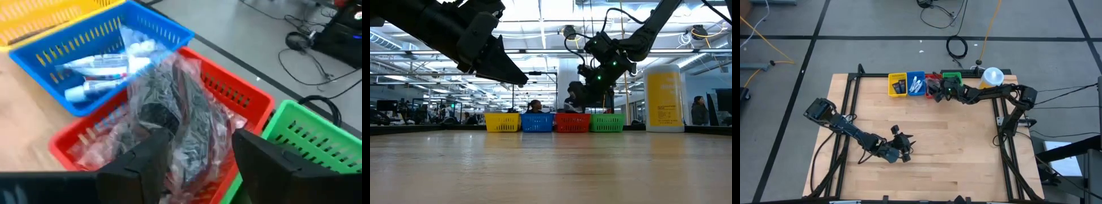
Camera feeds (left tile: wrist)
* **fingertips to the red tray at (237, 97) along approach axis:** 75 mm.
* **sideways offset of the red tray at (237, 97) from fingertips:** 44 mm to the right.
